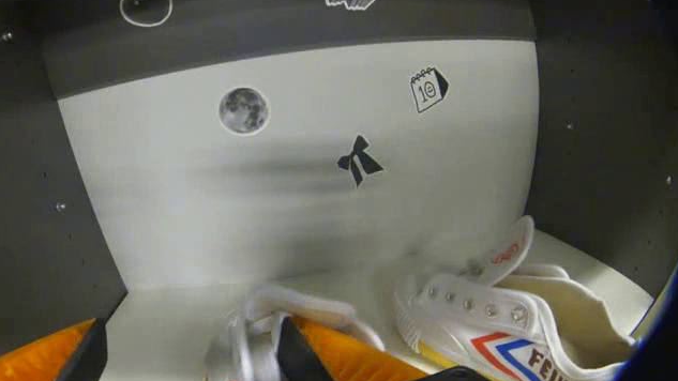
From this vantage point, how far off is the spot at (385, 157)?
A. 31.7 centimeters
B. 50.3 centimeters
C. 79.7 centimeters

A. 31.7 centimeters

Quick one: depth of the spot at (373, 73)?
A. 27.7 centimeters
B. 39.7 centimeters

A. 27.7 centimeters

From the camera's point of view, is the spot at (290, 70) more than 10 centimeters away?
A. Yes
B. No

A. Yes

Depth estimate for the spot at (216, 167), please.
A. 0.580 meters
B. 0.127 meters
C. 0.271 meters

C. 0.271 meters

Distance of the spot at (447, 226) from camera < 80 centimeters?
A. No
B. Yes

B. Yes

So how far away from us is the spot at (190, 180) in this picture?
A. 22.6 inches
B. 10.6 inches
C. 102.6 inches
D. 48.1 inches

B. 10.6 inches

